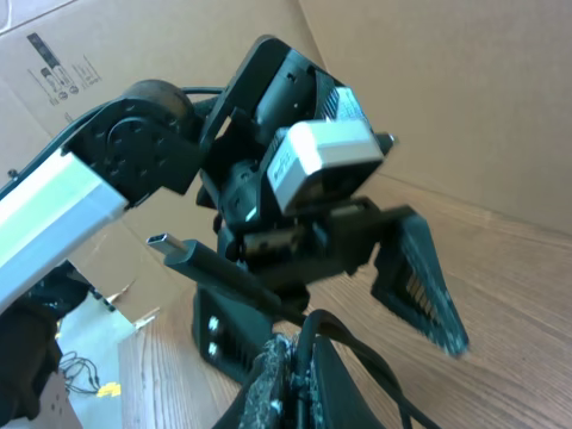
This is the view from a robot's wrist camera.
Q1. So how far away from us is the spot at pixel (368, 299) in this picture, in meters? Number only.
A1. 0.707

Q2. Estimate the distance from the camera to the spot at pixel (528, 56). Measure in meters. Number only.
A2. 0.489

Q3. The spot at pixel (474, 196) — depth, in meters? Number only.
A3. 0.753

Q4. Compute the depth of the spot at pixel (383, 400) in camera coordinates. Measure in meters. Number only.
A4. 0.543

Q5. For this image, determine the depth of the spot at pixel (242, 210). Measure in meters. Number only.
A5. 0.243

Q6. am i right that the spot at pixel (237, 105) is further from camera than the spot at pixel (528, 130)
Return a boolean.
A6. False

